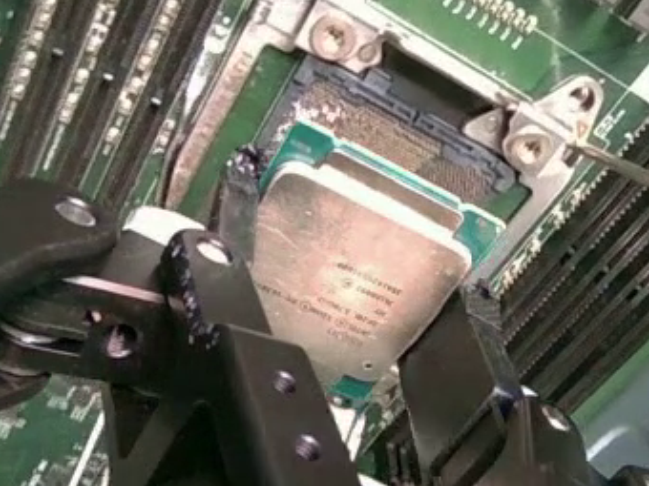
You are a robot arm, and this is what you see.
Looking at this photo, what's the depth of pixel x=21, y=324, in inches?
Estimated at 3.9 inches.
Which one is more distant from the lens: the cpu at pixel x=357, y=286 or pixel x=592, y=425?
Pixel x=592, y=425 is more distant.
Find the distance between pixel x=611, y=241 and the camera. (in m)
Roughly 0.174 meters.
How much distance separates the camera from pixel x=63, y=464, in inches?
About 8.1 inches.
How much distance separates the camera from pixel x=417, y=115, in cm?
Roughly 15.5 centimeters.
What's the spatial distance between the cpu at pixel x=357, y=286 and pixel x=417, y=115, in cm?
Looks like 3.8 centimeters.
